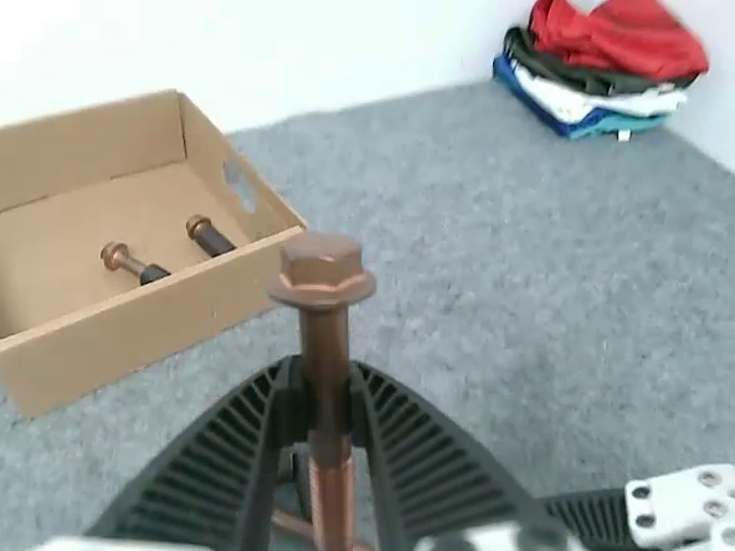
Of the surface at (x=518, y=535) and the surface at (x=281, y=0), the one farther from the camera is the surface at (x=281, y=0).
